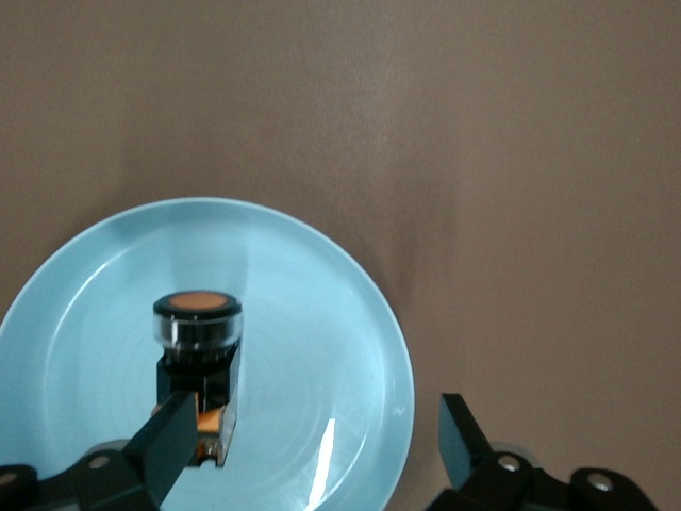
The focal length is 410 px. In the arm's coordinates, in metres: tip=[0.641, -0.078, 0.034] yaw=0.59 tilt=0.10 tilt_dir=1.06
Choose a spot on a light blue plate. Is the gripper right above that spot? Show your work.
Light blue plate: pixel (322, 437)
Spot straight below the gripper: (315, 386)
Gap right in the picture ≈ 0.003 m
Gap up in the picture ≈ -0.025 m
Picture right, in the arm's axes = (cos(yaw), sin(yaw)) = (cos(0.59), sin(0.59)) = (0.831, 0.556)
Picture up, in the arm's axes = (-sin(yaw), cos(yaw)) = (-0.556, 0.831)
Move = gap right · picture right + gap up · picture up = 0.003 · (0.831, 0.556) + (-0.025) · (-0.556, 0.831) = (0.016, -0.019) m
New position = tip + move = (0.641, -0.078) + (0.016, -0.019) = (0.657, -0.097) m
Length of the move = √(0.016² + (-0.019)²) = 0.025 m
Lined up (within 0.02 m)? 0.025 ≥ 0.02, so no
